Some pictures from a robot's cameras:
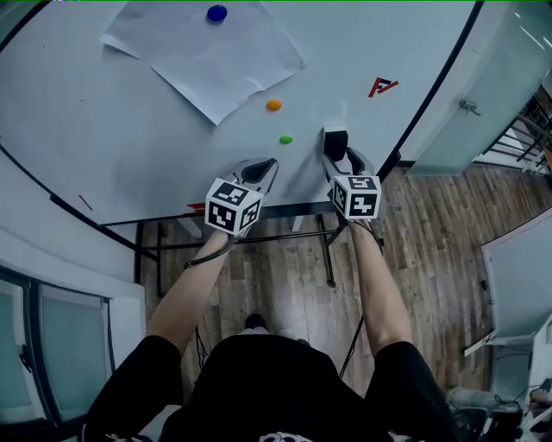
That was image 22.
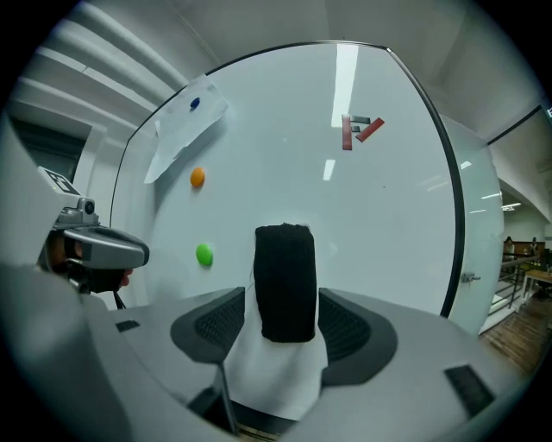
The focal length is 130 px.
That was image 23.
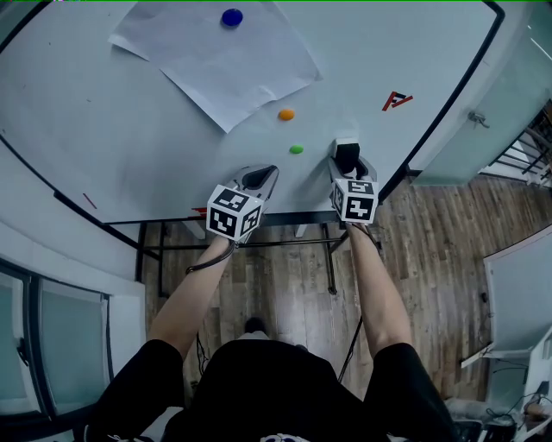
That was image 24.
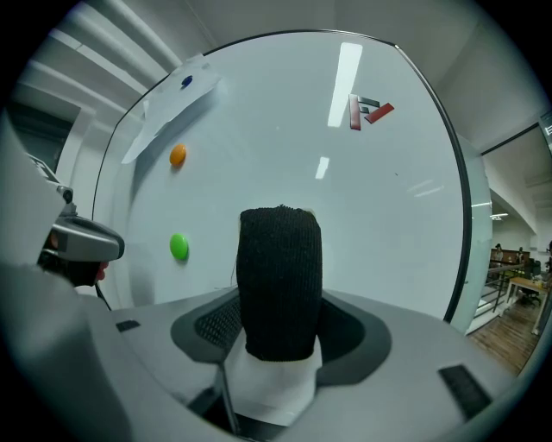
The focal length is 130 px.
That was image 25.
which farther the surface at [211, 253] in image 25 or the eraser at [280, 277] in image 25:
the surface at [211, 253] in image 25
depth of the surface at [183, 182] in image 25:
14 cm
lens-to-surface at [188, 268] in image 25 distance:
13 cm
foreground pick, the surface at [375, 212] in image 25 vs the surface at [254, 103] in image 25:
the surface at [375, 212] in image 25
